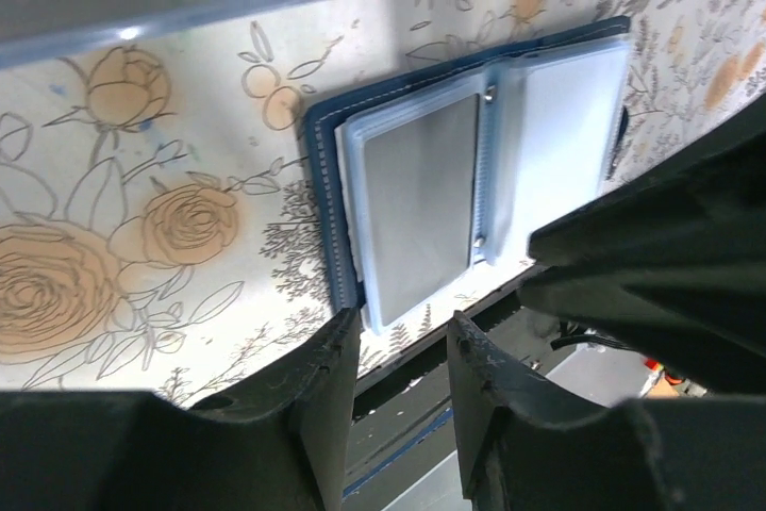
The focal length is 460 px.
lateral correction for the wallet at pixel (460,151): right
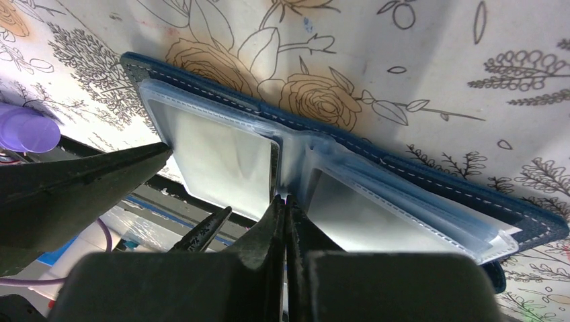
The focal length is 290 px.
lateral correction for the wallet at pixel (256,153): left
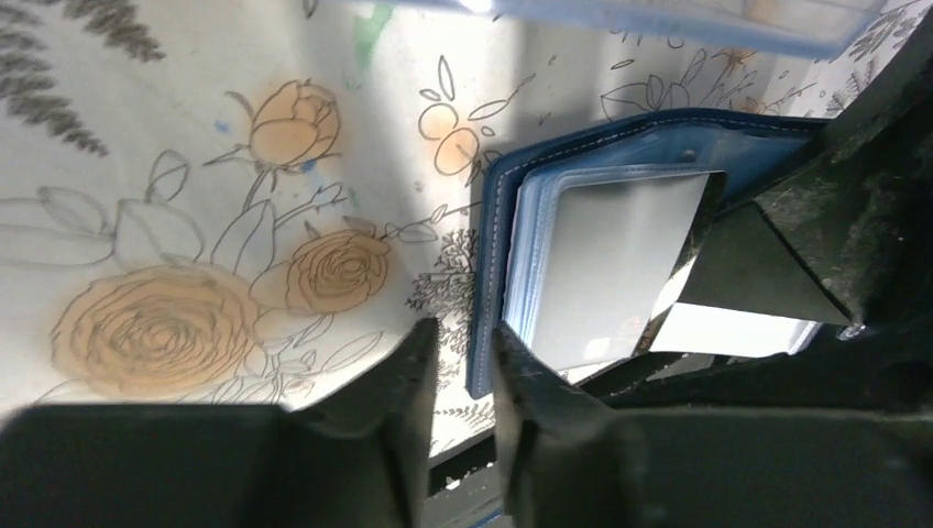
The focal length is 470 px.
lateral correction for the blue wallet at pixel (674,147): right
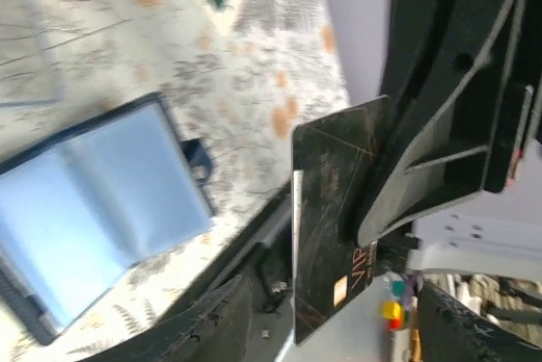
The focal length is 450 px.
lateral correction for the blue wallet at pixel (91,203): left
